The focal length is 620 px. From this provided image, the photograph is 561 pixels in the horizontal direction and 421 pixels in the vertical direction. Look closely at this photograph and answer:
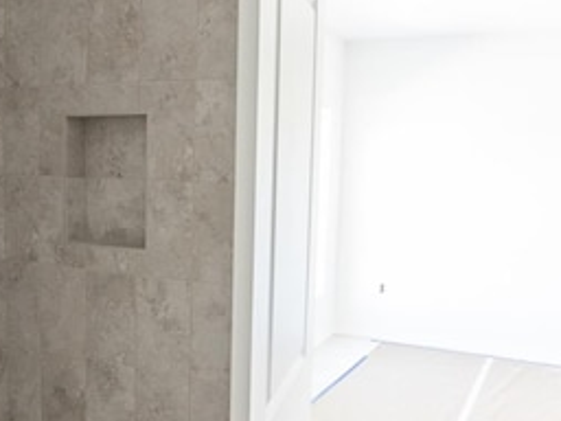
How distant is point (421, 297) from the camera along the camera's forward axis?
18.7ft

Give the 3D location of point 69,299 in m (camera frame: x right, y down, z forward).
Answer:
(-0.73, 0.31, 2.05)

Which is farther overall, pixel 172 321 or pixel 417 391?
pixel 417 391

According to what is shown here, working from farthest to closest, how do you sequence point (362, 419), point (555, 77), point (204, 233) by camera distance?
point (555, 77)
point (362, 419)
point (204, 233)

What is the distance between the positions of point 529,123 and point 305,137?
425 cm

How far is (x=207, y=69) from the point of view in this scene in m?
1.85

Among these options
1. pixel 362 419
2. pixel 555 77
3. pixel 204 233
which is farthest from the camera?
pixel 555 77

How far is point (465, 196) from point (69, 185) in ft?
13.7

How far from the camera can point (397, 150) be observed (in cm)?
575

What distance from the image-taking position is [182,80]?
6.17 ft

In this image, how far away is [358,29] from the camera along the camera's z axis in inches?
208

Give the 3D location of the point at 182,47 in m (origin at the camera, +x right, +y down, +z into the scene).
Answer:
(-0.30, -0.49, 1.88)

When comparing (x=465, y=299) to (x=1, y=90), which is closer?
(x=1, y=90)

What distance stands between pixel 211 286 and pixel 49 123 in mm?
800

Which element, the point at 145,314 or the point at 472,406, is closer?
the point at 145,314

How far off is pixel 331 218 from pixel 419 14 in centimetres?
197

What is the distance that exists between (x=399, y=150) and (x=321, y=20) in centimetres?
408

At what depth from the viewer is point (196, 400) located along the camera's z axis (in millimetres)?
1906

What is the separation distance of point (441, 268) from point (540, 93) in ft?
5.33

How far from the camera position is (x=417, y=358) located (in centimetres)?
531

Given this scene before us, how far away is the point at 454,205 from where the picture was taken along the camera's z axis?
5.60 metres

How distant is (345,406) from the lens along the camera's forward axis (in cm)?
414

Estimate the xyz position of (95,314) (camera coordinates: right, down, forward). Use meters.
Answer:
(-0.63, 0.35, 2.02)
